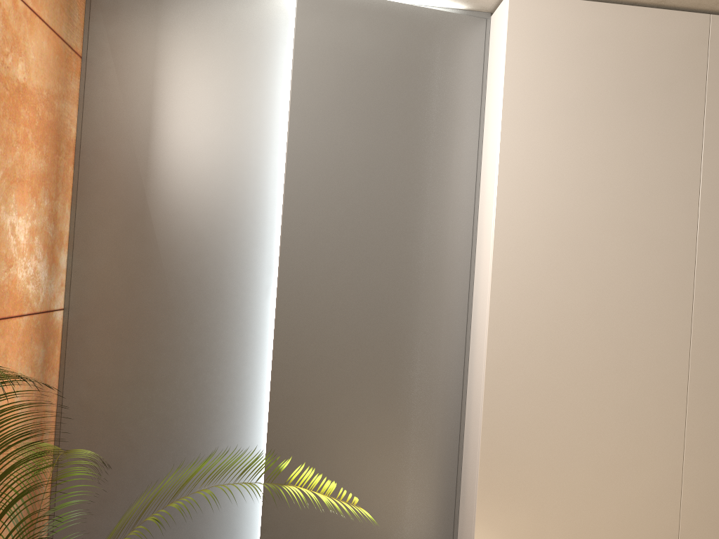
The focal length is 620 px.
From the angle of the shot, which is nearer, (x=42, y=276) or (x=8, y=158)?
(x=8, y=158)

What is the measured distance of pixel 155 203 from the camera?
7.94 ft

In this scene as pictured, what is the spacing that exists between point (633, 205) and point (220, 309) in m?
1.64

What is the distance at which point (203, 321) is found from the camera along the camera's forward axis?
8.00ft

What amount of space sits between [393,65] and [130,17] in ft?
3.40

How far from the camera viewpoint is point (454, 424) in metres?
2.52

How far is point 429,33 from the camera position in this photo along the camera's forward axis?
2479mm

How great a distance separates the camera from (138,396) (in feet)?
7.92

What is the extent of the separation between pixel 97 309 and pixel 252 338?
1.98 feet

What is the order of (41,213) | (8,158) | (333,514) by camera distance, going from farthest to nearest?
(333,514) > (41,213) > (8,158)

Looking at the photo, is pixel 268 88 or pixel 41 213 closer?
pixel 41 213

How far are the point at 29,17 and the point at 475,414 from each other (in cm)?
205

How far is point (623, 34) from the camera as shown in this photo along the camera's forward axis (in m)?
2.37

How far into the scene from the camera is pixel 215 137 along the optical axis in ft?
8.02

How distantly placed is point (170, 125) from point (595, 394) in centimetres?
193

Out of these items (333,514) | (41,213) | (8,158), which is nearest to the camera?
(8,158)

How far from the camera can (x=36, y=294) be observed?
7.01 ft

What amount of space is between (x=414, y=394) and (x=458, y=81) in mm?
1270

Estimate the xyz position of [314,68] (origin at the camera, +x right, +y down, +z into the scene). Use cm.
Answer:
(-17, -76, 236)

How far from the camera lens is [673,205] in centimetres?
238

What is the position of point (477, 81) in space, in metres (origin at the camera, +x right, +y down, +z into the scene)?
(0.48, -0.76, 2.54)

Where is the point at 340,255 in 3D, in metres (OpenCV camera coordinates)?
(-0.07, -0.05, 2.39)
